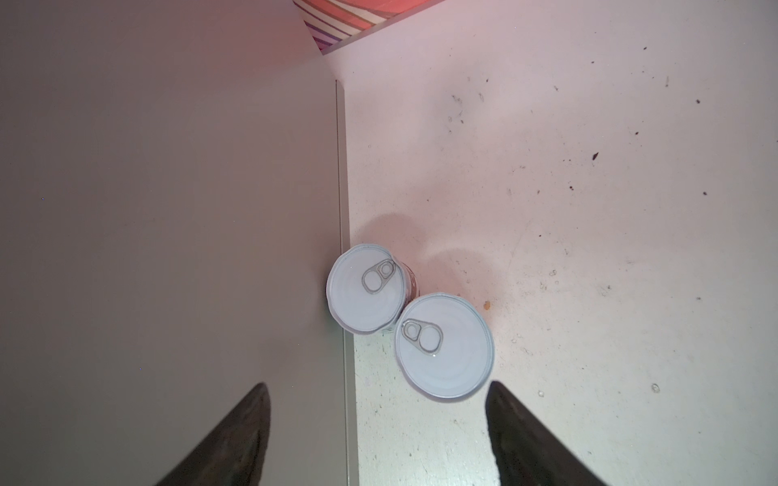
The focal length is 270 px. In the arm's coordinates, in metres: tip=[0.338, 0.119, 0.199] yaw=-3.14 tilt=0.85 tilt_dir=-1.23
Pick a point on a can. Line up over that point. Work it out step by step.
Can: pixel (371, 282)
Spot straight below the gripper: (429, 364)
Offset right in the picture: about -0.047 m
Offset up in the picture: about 0.062 m
Picture right, in the arm's axes = (cos(yaw), sin(yaw)) = (cos(-3.14), sin(-3.14)) = (-1.000, -0.002)
Picture up, in the arm's axes = (-sin(yaw), cos(yaw)) = (0.002, -1.000)
Move = offset right * picture right + offset up * picture up = -0.047 * (-1.000, -0.002) + 0.062 * (0.002, -1.000) = (0.047, -0.062) m
New position = tip + move = (0.338, 0.119) + (0.047, -0.062) = (0.385, 0.057) m
Distance to move = sqrt(0.047^2 + (-0.062)^2) = 0.078 m
Lined up before the move (within 0.02 m)? 0.078 >= 0.02, so no
